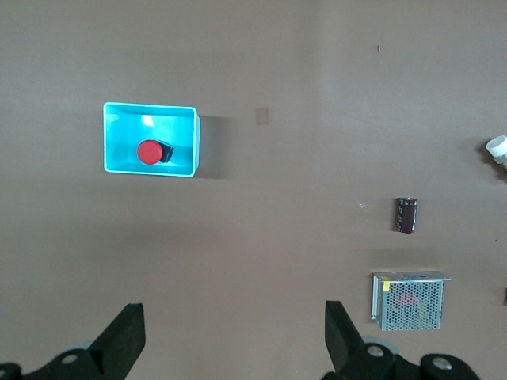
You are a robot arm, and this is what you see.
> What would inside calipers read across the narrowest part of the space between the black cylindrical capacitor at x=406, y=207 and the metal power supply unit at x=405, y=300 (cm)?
8.0 cm
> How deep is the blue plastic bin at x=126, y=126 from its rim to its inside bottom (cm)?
6.8 cm
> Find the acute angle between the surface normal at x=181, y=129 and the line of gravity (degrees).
1 degree
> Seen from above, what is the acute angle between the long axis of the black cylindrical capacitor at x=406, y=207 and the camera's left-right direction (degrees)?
88 degrees
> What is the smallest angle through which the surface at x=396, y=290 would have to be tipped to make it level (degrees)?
2 degrees
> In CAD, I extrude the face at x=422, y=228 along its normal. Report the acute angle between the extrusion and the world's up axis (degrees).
0 degrees
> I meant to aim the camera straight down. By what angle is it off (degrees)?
8 degrees
